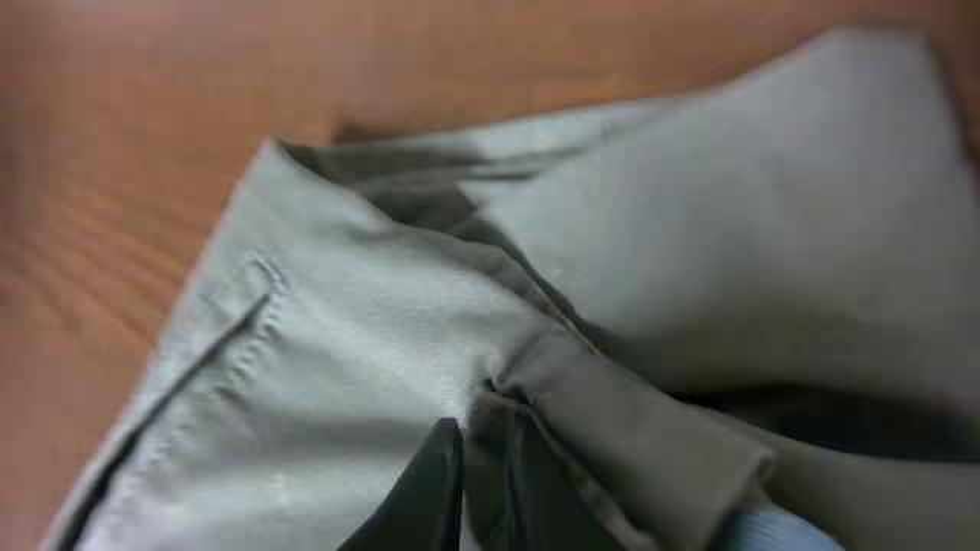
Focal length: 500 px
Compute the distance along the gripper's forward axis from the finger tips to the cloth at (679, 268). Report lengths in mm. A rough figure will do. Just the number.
34
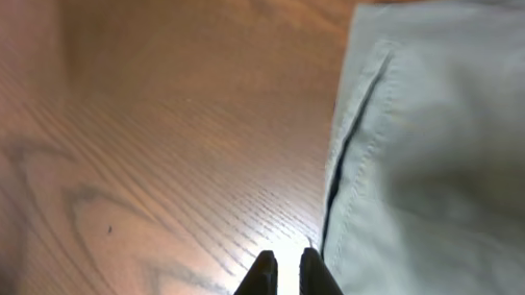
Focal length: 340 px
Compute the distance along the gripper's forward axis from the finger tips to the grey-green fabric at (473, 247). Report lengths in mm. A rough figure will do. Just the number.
79
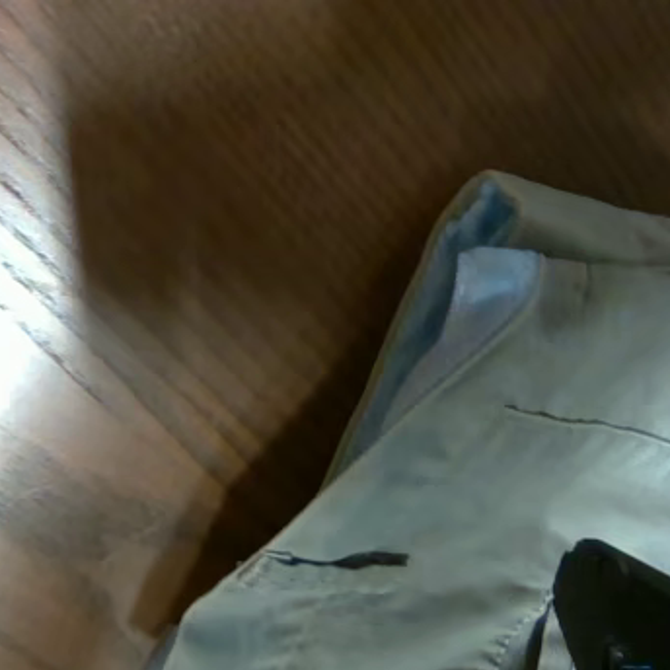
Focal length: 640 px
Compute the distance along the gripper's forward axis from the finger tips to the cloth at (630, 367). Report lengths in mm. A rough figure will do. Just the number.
88
